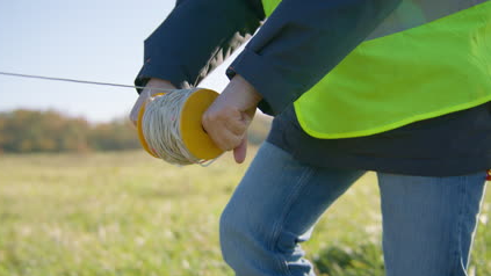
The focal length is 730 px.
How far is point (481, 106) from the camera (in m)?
1.017
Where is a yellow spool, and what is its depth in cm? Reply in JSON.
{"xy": [190, 126], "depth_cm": 102.8}
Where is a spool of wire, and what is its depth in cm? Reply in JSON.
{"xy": [178, 126], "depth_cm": 102.7}
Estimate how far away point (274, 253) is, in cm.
115.7
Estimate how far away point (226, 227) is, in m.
1.189
